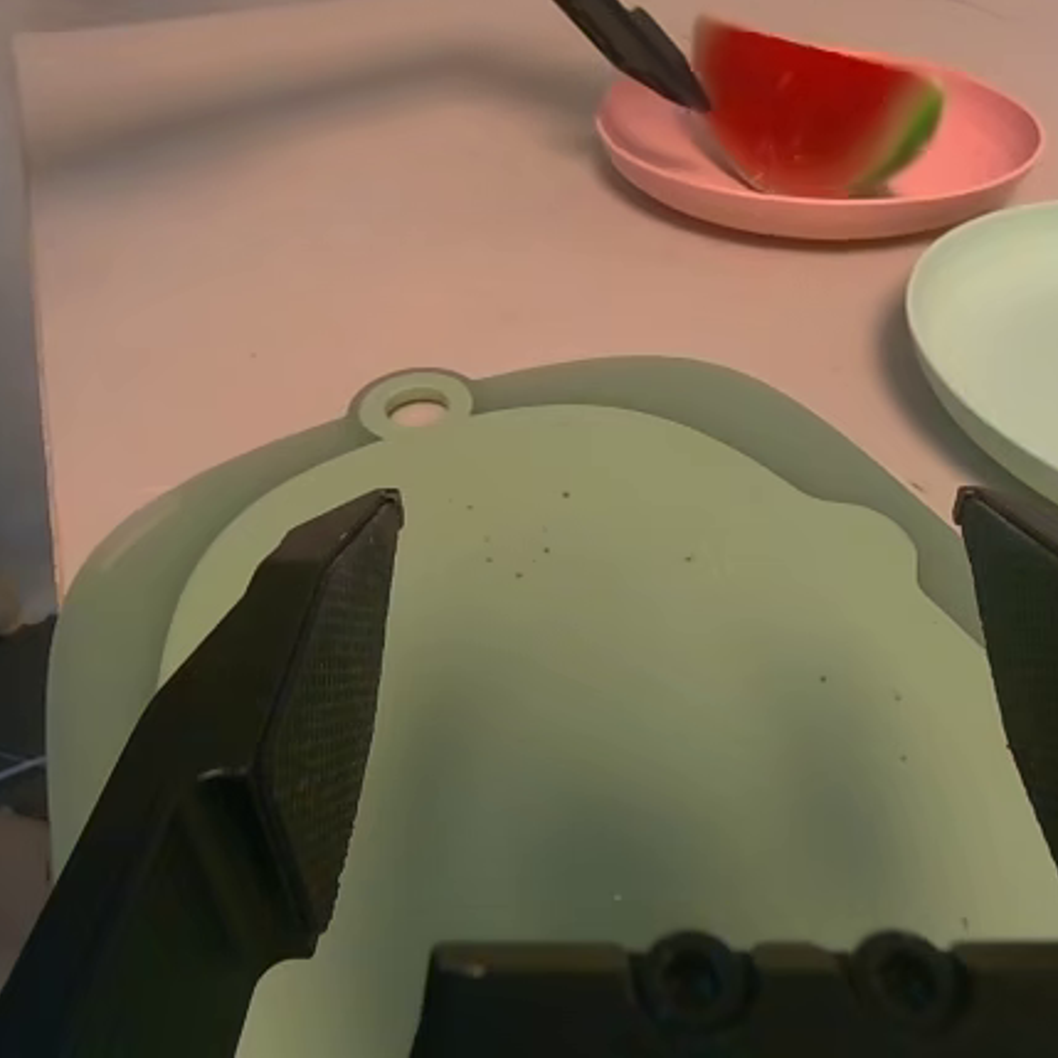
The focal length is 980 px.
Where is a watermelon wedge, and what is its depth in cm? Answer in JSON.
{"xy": [817, 122], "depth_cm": 37.9}
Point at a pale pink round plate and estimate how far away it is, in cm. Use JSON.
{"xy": [987, 144], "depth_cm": 40.7}
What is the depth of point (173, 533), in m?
0.234
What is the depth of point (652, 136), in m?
0.414
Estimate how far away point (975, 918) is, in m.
0.171
